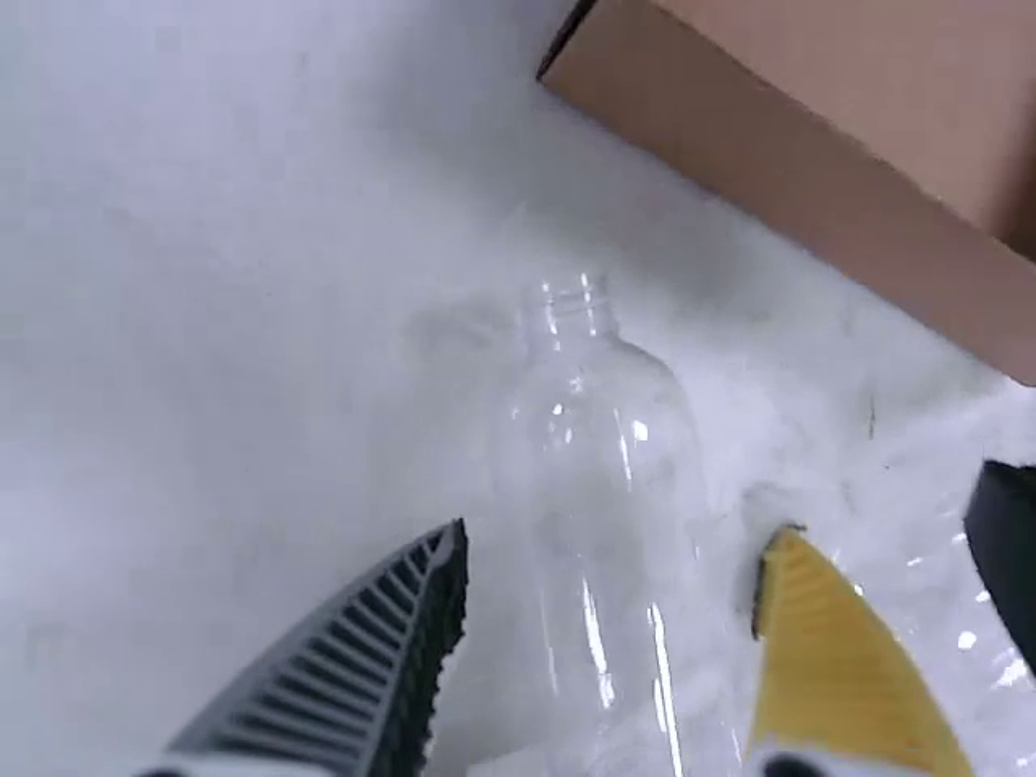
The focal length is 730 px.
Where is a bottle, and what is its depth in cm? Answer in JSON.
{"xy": [594, 449], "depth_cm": 17.4}
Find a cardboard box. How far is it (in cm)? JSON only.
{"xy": [868, 125], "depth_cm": 19.1}
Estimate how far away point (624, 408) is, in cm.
17.5
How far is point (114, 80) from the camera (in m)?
0.145
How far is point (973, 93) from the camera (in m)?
0.197
